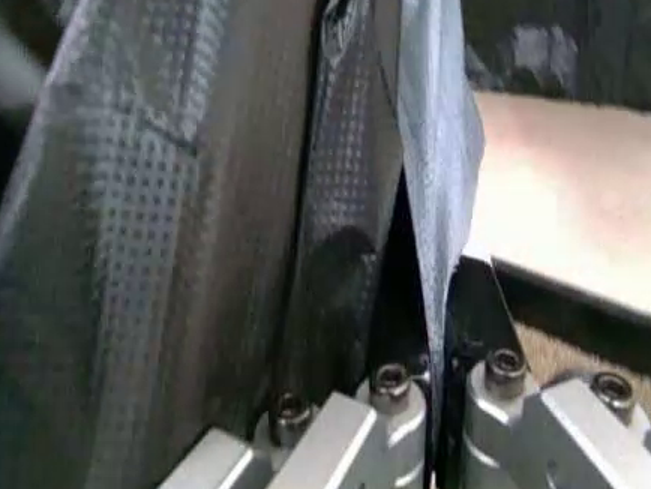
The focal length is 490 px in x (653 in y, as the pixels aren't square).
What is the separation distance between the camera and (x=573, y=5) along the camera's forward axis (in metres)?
0.318

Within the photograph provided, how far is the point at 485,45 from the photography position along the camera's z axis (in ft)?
1.217

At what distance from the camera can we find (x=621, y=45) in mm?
300

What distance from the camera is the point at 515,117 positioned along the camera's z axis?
0.408m

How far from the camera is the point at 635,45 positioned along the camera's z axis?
294 millimetres

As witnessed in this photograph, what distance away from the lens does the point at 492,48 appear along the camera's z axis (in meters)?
0.368

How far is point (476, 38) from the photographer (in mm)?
370

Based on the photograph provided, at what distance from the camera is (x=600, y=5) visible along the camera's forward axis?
0.996 ft
